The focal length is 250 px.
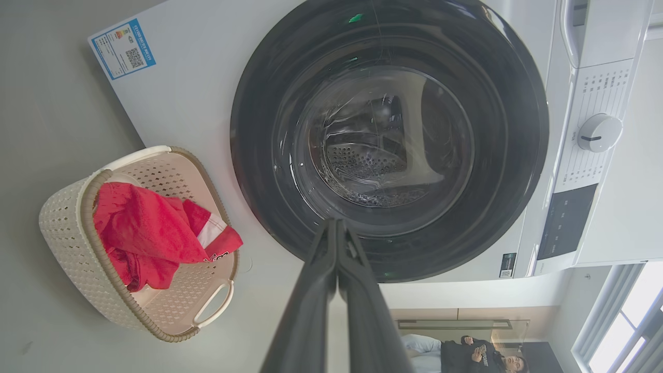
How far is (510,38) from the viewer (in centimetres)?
26.2

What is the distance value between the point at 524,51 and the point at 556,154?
14.5 cm

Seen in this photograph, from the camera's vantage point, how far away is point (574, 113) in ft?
0.968

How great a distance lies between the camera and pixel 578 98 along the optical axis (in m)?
0.286

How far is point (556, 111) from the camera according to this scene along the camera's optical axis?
0.970 ft

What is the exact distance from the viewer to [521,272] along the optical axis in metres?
0.431

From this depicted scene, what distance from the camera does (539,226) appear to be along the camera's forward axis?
0.379m

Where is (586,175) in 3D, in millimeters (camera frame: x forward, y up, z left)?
(333, 8, -346)

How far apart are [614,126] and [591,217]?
0.506ft

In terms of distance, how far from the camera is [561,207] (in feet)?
1.184

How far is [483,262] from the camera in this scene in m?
0.424

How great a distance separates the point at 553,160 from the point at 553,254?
0.184 metres

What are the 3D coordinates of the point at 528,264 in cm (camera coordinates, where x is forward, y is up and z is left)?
(42.0, -14.0, -33.1)

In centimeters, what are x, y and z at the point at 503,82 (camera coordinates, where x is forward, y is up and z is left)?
(28.8, 11.5, -19.9)

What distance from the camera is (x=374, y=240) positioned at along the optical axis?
436 millimetres
